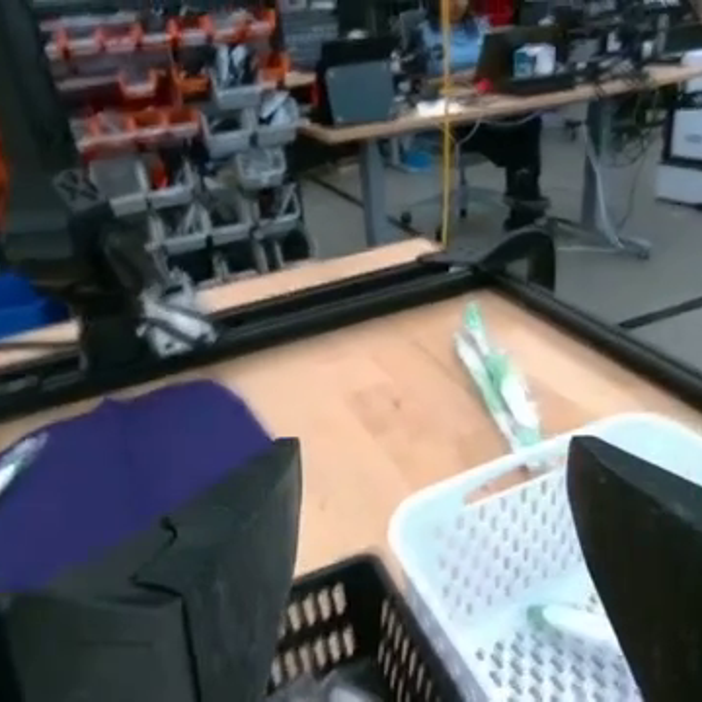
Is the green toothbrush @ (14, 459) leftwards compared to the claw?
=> Yes
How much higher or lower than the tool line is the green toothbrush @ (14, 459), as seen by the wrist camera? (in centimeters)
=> Around 17.8 cm down, I think.
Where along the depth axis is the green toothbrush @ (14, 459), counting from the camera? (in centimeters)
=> The green toothbrush @ (14, 459) sits about 45.8 cm away.
